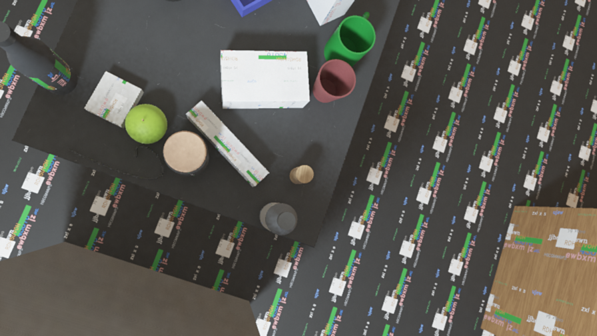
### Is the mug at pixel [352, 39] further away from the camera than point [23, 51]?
Yes

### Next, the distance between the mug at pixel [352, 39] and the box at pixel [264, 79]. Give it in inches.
About 9.4 inches apart.

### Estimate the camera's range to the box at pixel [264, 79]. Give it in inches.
Depth: 31.1 inches.

